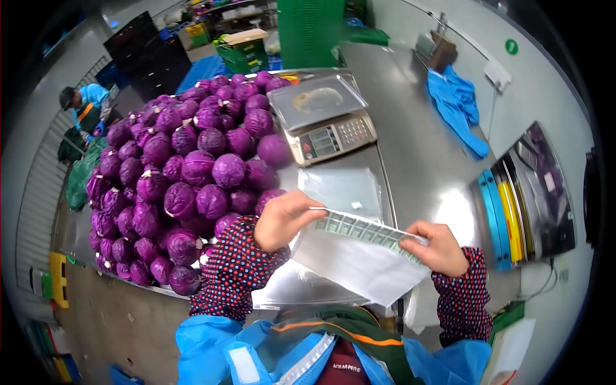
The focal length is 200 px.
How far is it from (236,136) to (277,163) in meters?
0.191

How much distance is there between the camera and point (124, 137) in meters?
0.594

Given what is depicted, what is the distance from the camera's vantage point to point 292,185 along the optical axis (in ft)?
2.261

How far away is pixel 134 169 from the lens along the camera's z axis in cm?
56.5

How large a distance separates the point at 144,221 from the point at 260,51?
2450 mm

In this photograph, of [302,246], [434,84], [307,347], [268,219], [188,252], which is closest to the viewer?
[307,347]

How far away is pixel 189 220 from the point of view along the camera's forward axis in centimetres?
57.3

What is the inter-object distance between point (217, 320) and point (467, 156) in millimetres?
1142

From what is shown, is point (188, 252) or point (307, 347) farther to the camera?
point (188, 252)

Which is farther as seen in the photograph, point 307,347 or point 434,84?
point 434,84

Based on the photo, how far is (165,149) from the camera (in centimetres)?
56.4

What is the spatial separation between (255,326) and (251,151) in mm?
637

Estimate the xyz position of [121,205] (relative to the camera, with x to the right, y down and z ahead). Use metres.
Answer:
(-0.726, 0.031, 0.572)

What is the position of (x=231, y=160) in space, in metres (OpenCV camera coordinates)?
(-0.188, -0.109, 0.538)

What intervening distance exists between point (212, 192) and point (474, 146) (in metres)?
1.249

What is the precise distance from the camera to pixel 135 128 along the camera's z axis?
2.051ft

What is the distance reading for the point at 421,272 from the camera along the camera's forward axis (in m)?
0.312

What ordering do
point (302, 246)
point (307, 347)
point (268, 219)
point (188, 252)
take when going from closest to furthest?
point (307, 347) < point (268, 219) < point (302, 246) < point (188, 252)

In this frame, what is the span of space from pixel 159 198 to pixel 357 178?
703 mm

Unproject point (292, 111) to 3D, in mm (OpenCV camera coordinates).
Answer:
(-18, -326, 695)

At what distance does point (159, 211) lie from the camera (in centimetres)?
57.6

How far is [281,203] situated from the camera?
28.0 centimetres
